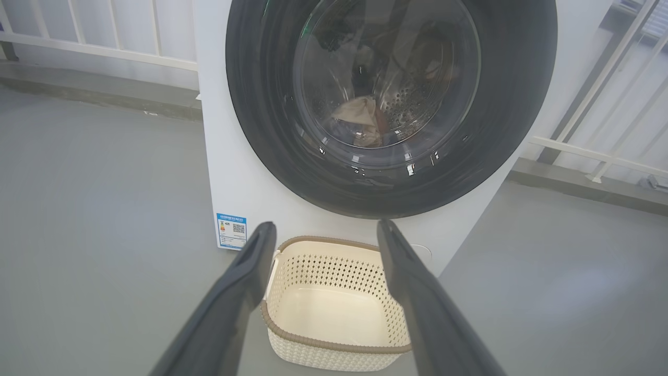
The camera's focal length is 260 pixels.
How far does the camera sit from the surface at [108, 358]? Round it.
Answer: The surface at [108, 358] sits about 40 centimetres away.
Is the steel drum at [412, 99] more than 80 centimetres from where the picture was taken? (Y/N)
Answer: N.
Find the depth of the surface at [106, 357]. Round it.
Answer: Somewhere near 40 centimetres.
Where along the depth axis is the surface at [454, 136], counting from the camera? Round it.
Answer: About 43 centimetres from the camera.
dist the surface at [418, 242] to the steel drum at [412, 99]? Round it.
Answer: About 31 centimetres, straight-line.
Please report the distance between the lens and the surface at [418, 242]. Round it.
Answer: Its depth is about 58 centimetres.
